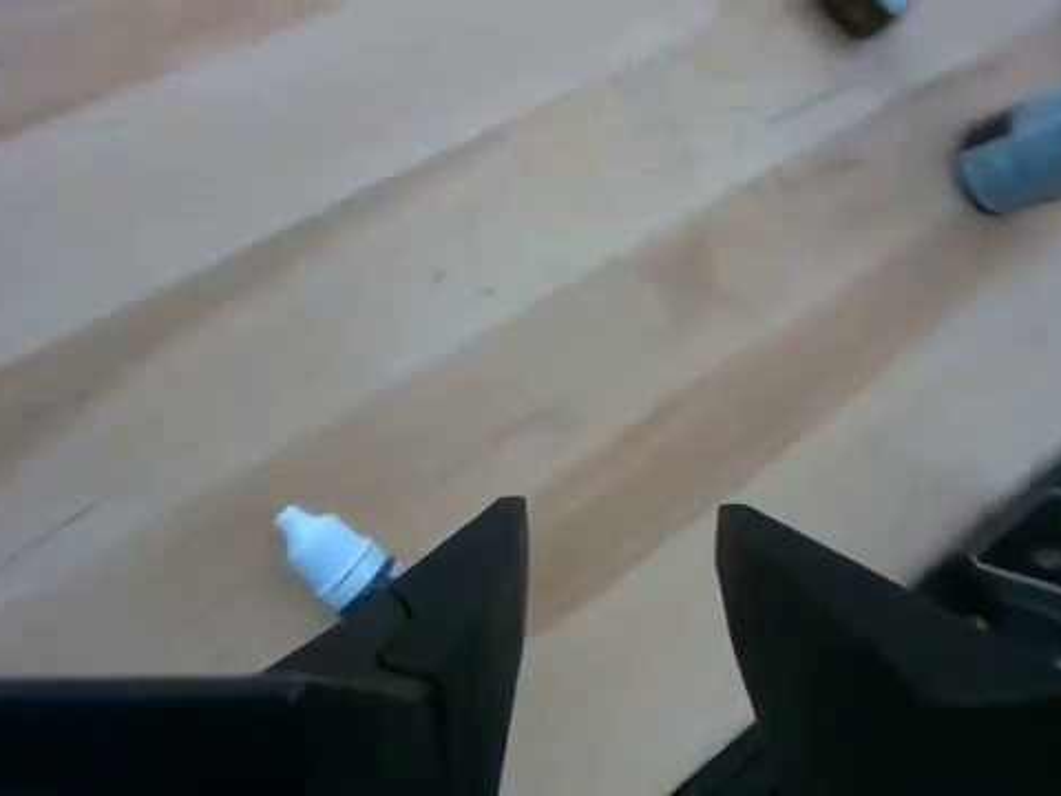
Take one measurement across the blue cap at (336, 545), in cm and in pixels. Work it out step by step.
True size ~ 1.6 cm
Edge pixels: (304, 578), (354, 528)
Apparent size = sqrt((354 - 304)**2 + (578 - 528)**2) = 71 px
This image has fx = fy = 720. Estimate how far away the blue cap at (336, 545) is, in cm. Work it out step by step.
Distance from the camera = focal length * true size / apparent size = 720 * 1.6 / 71 = 16.2 cm
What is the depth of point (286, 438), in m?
0.175
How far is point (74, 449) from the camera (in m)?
0.160
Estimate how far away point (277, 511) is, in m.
0.174
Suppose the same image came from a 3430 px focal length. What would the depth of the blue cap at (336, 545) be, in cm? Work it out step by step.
Distance from the camera = focal length * true size / apparent size = 3430 * 1.6 / 71 = 77.3 cm
